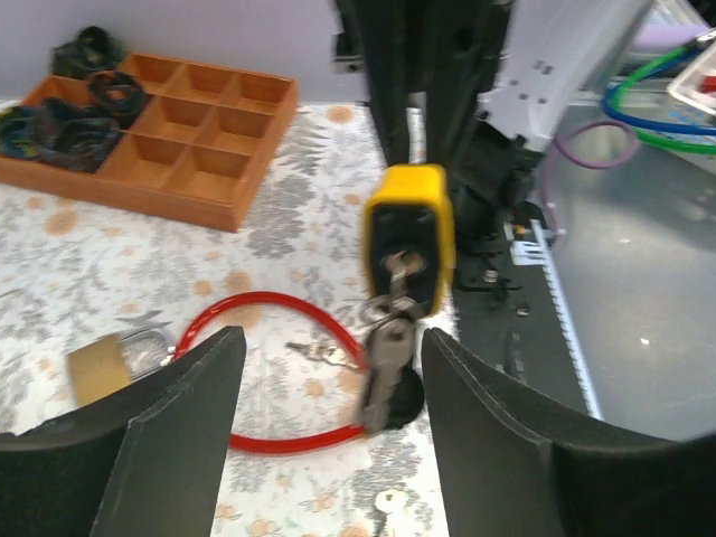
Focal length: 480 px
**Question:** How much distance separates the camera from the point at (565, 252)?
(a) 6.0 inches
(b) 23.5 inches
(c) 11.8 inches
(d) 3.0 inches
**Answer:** (b)

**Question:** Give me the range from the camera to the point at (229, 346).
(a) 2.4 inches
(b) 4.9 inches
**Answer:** (b)

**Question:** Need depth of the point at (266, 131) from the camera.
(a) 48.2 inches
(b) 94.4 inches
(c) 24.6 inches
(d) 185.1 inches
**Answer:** (c)

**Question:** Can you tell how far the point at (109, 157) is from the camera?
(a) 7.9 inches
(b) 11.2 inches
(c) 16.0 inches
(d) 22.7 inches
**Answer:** (d)

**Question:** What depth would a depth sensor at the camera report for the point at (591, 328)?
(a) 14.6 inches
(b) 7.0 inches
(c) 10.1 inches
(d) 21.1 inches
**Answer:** (d)

